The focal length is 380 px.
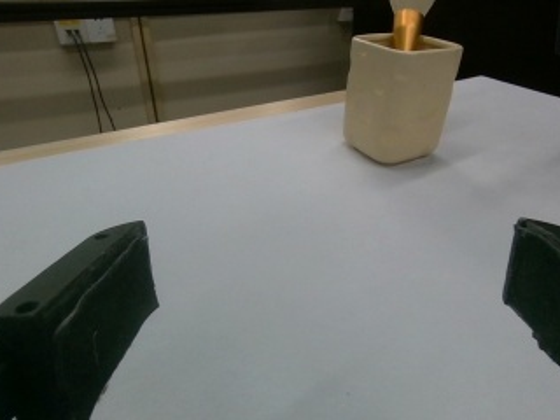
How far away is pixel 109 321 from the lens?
0.07 metres

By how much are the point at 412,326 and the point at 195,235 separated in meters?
0.16

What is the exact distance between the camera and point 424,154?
1.262 feet

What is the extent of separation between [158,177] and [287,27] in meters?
1.52

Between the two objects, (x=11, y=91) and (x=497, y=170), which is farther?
(x=11, y=91)

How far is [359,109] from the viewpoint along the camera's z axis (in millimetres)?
368

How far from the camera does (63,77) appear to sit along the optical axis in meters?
1.28

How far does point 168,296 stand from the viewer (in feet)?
0.76

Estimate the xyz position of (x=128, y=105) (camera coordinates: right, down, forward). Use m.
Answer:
(-0.569, -0.392, 1.444)

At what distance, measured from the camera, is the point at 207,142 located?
0.41 metres

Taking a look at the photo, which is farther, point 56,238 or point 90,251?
point 56,238

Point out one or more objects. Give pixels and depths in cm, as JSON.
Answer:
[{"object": "cup", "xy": [401, 97], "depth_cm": 32.9}]

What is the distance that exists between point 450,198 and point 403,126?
0.255 ft

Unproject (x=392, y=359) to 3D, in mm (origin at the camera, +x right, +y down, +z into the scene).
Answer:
(59, 78, 197)

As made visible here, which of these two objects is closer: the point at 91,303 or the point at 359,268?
the point at 91,303

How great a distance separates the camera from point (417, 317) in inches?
8.64

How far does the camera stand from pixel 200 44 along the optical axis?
58.65 inches

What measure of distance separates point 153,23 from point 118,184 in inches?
49.27
